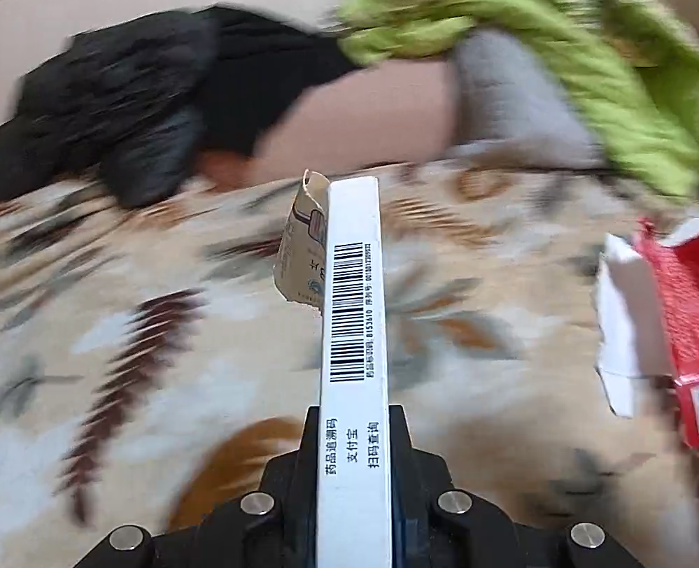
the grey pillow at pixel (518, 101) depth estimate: 60.8 cm
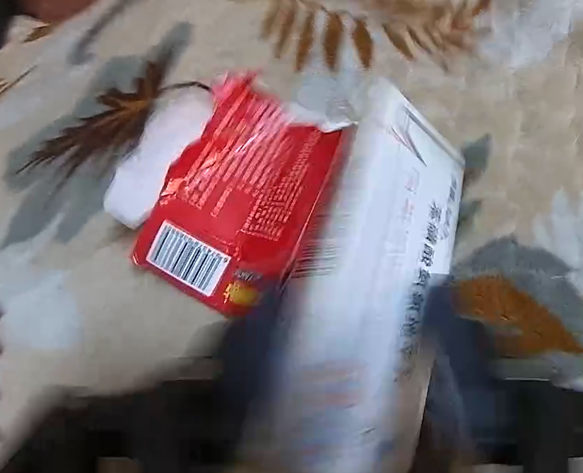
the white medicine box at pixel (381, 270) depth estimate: 10.0 cm
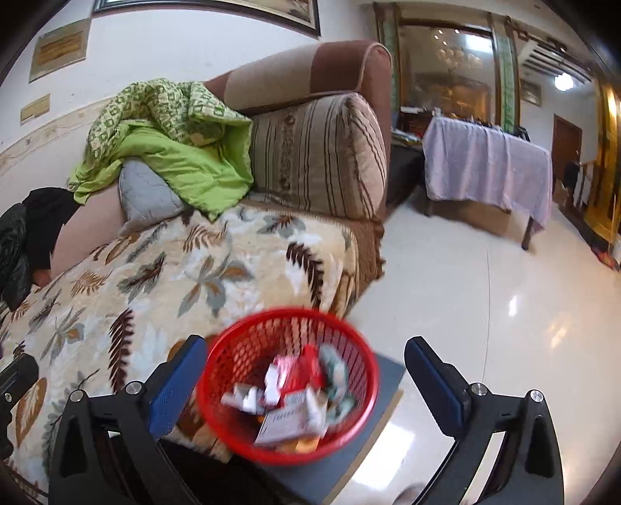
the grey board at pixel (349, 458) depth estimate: 28.1 cm
